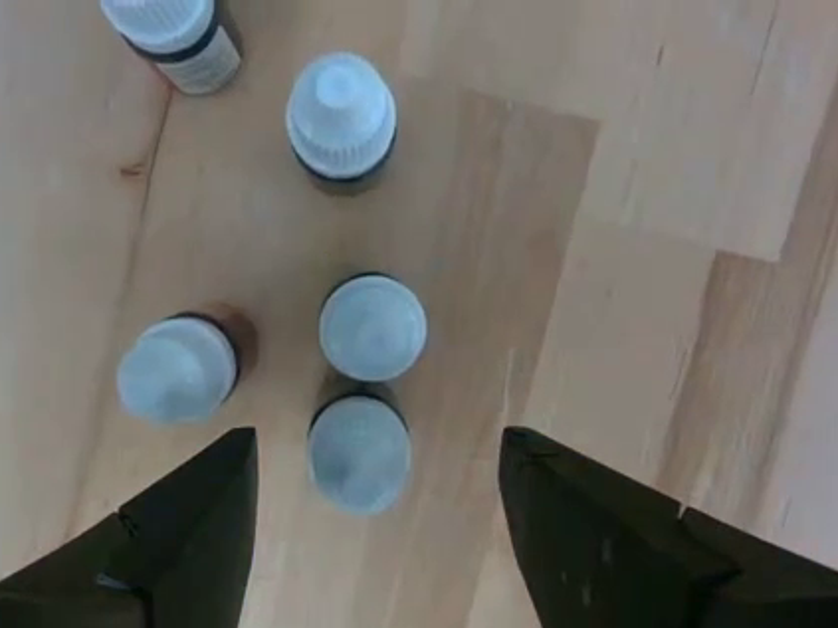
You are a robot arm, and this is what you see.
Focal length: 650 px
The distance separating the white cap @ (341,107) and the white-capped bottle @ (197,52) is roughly 3.6 cm.
